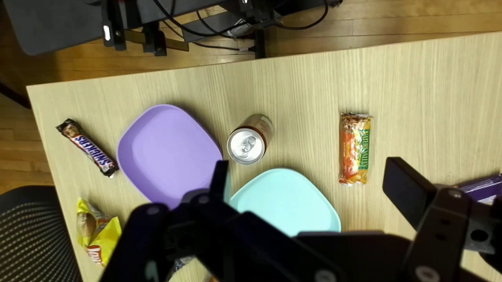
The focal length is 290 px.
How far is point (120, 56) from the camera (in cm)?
128.2
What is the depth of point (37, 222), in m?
0.789
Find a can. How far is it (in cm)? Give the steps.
Position in the image: (248, 141)
Edge pixels: (238, 126), (264, 152)
Apparent span = sqrt((264 - 238)^2 + (152 - 126)^2) = 37 px
True span: about 5.2 cm
Depth = focal length * true span / apparent span = 290 * 5.2 / 37 = 40.8 cm
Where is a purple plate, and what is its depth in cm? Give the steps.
Position in the image: (168, 150)
Edge pixels: (137, 188), (200, 125)
Apparent span = sqrt((200 - 137)^2 + (188 - 125)^2) = 89 px
True span: about 17.5 cm
Depth = focal length * true span / apparent span = 290 * 17.5 / 89 = 57.0 cm
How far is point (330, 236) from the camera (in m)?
0.092
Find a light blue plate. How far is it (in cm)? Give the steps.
Position in the image: (279, 195)
Edge pixels: (248, 182), (340, 226)
Apparent span = sqrt((340 - 248)^2 + (226 - 182)^2) = 102 px
True span: about 17.7 cm
Depth = focal length * true span / apparent span = 290 * 17.7 / 102 = 50.3 cm
